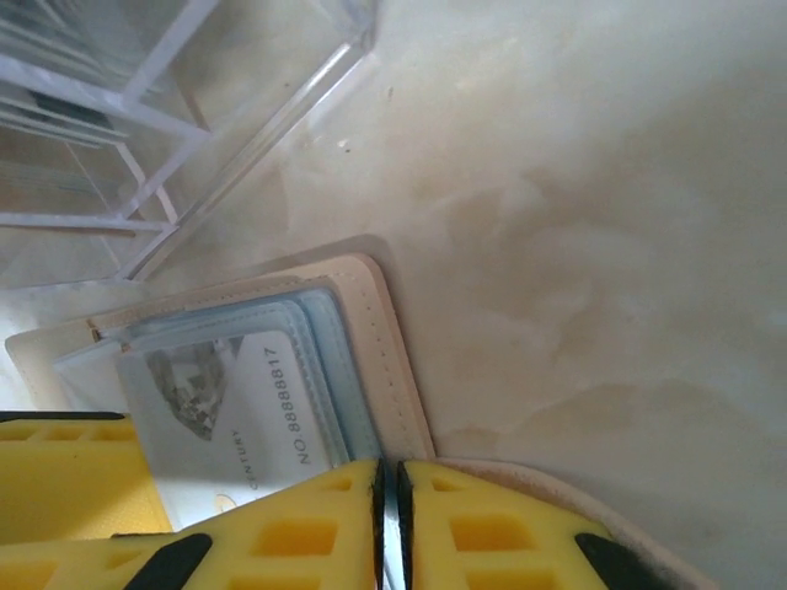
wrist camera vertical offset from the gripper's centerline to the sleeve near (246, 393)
up 1.3 centimetres
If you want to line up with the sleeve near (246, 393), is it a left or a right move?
left
